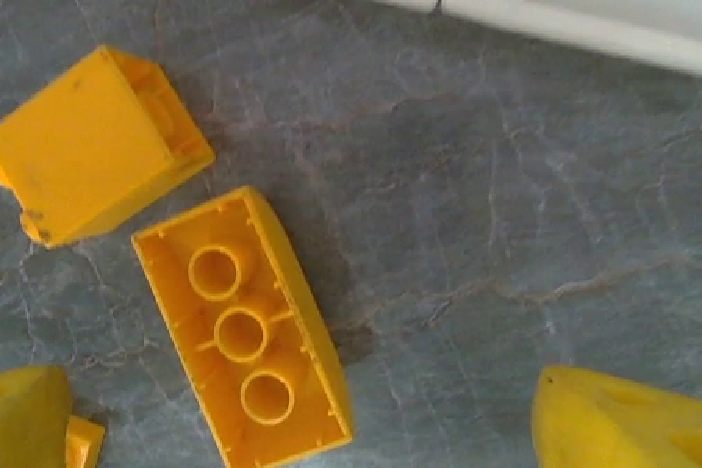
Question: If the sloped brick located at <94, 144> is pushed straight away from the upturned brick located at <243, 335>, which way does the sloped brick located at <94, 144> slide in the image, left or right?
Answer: left

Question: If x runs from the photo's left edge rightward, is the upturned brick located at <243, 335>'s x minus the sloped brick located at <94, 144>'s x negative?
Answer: no

